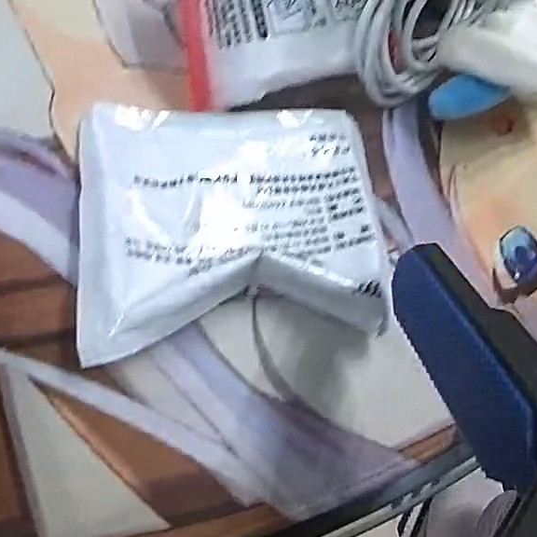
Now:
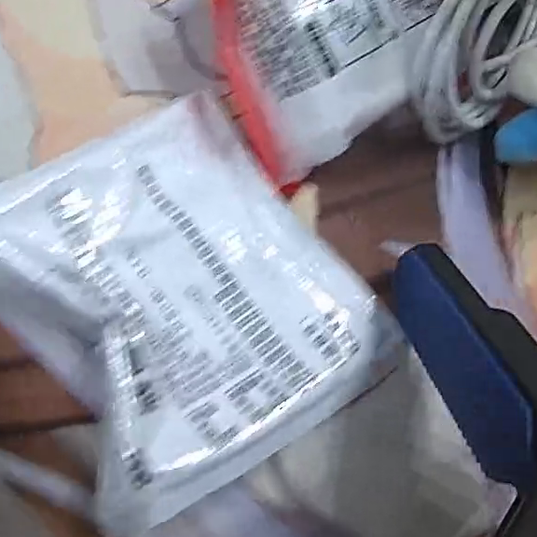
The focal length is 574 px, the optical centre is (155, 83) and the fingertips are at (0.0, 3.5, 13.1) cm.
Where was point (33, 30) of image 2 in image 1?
[43, 15]
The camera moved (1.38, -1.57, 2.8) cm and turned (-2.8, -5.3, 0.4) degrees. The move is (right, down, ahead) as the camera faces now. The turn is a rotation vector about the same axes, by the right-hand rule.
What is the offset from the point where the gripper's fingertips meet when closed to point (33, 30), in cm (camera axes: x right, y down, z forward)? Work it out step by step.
In image 1: (43, 15)
Lens distortion: small
Corrected for the turn = (43, 15) rotated by (2.8, 5.3, -0.4) degrees = (96, -12)
Disparity in x = 96 - 33 = 63 px
Pixels from centre = 96 - 155 = -59 px
Depth = (focal length * move right - pixels from centre * move ahead) / disparity = (574 * 1.38 - (-59) * 2.8) / 63 = (792.12 - (-165.2)) / 63 = 957.32 / 63 = 15.2 cm
Right of the camera = (x - centre x) * depth / focal length = (33 - 155) * 15.2 / 574 = -3.2 cm
Down from the camera = (y - centre y) * depth / focal length = (30 - 83) * 15.2 / 574 = -1.4 cm
Offset = (right, down, depth) - fingertips = (-3.2, -1.4, 15.2) - (0.0, 3.5, 13.1) = (-3.2, -4.9, 2.1) cm
Between the fingers? no
